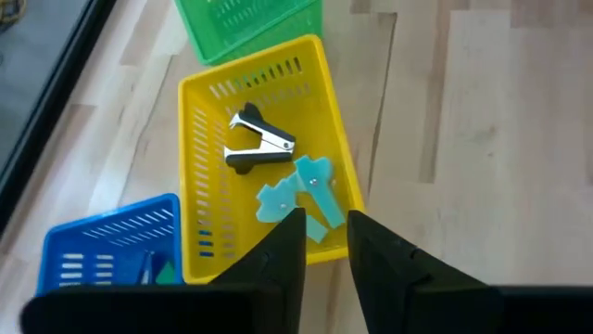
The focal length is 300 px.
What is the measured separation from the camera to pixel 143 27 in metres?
0.358

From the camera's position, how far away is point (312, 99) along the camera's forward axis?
0.835ft

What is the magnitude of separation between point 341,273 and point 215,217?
0.099m

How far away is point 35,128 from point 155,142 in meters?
0.156

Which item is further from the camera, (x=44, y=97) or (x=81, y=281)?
(x=44, y=97)

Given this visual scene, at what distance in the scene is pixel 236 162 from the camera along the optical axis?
0.233 metres

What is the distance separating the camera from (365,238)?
8.3cm

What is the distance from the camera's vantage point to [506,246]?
0.190 meters

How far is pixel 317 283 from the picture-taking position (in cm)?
21.4

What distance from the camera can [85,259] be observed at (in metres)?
0.233

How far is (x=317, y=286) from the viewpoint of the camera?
8.39 inches

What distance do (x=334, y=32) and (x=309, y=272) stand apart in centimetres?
21.2

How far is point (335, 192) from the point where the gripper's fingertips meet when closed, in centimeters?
11.5

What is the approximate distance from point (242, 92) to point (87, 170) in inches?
7.78

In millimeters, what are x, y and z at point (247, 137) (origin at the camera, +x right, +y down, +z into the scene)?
(-45, -27, 261)

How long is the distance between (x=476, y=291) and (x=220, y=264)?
192mm

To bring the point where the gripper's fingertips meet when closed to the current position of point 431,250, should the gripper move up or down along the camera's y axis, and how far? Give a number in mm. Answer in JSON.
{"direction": "down", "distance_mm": 35}

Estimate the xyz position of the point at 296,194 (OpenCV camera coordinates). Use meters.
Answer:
(-0.002, 0.017, 0.207)

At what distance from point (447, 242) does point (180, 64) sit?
0.304m

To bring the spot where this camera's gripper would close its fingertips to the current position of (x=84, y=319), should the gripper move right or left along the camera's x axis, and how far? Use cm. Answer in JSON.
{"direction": "left", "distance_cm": 3.7}

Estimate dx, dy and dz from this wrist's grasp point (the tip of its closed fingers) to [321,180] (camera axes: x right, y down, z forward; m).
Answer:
(0.004, -0.012, 0.087)

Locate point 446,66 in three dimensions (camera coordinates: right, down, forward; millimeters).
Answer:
(118, -83, 239)

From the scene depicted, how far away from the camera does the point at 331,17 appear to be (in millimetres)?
286

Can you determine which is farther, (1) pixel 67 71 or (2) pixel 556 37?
(1) pixel 67 71

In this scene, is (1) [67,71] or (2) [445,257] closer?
(2) [445,257]

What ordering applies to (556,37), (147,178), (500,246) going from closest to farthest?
(500,246), (556,37), (147,178)

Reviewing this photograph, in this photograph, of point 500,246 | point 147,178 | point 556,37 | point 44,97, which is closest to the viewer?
point 500,246
